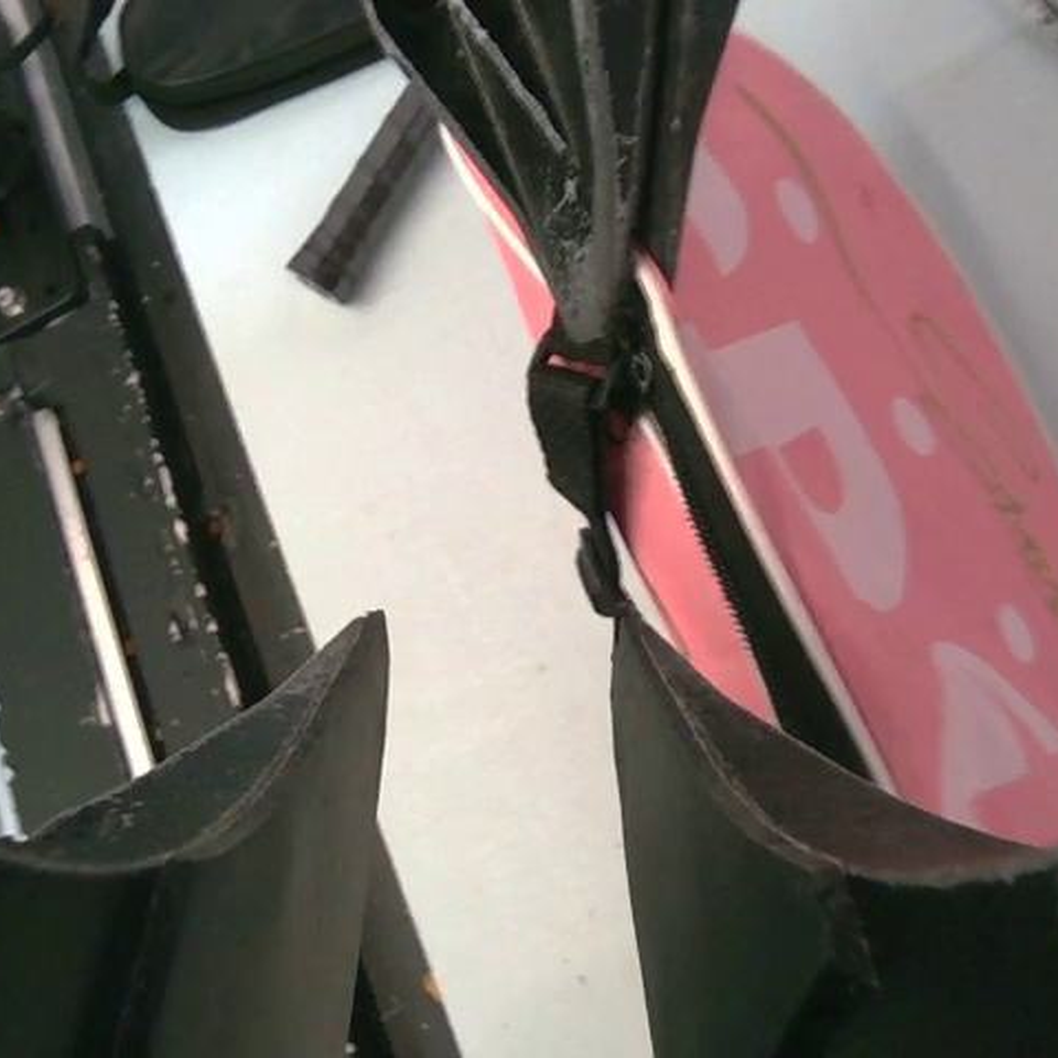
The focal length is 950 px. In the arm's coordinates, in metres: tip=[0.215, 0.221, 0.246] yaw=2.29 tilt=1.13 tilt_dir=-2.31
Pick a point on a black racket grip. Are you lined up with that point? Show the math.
Black racket grip: at (333, 254)
Going straight down, the gripper lands at: (638, 700)
Offset right in the image ≈ -0.127 m
Offset up in the image ≈ 0.198 m
Image right, in the arm's axes = (cos(yaw), sin(yaw)) = (cos(2.29), sin(2.29)) = (-0.659, 0.752)
Image up, in the arm's axes = (-sin(yaw), cos(yaw)) = (-0.752, -0.659)
Move = offset right × image right + offset up × image up = -0.127 × (-0.659, 0.752) + 0.198 × (-0.752, -0.659) = (-0.065, -0.226) m
Target = tip + move = (0.215, 0.221) + (-0.065, -0.226) = (0.150, -0.005) m
Distance to move = √((-0.065)² + (-0.226)²) = 0.235 m
Lined up (within 0.02 m)? 0.235 ≥ 0.02, so no
